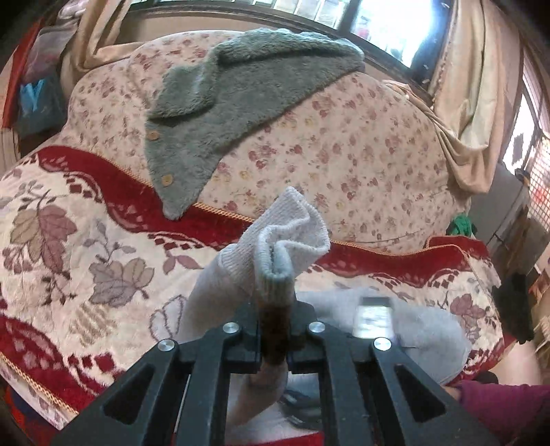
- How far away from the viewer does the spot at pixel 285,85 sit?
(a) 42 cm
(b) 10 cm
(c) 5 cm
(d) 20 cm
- a
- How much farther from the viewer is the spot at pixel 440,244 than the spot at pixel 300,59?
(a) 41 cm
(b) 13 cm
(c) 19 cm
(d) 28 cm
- c
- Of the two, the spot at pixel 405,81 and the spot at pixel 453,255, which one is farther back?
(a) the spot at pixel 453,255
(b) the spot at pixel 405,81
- b
